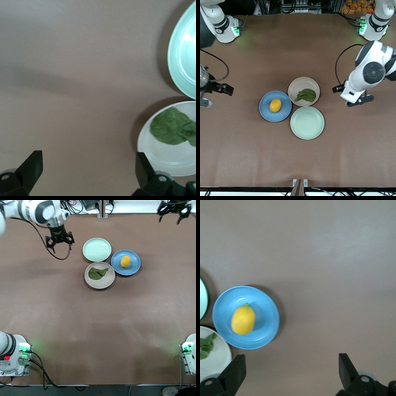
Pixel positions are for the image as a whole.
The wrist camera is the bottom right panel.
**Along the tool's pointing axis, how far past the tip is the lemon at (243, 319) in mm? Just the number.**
268

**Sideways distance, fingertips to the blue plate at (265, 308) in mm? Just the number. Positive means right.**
-100

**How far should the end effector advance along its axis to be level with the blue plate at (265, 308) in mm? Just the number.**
311

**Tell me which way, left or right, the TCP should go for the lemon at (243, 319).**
left

